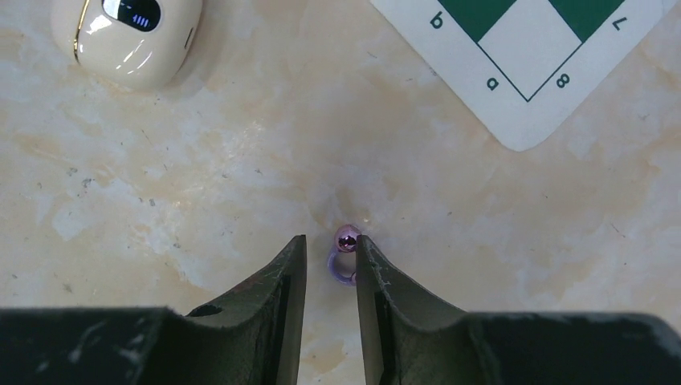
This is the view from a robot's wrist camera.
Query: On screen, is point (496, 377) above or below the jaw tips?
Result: Below.
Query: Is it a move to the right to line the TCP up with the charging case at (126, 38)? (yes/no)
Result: No.
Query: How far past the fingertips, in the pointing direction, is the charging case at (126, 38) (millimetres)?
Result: 41
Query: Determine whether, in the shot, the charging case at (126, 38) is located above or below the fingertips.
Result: Above.
